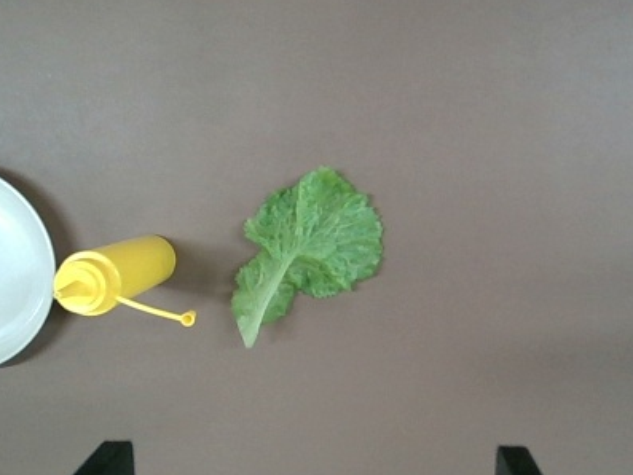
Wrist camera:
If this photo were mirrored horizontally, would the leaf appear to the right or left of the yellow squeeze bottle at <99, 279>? Left
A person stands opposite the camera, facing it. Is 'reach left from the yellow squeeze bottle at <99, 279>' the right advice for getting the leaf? Yes
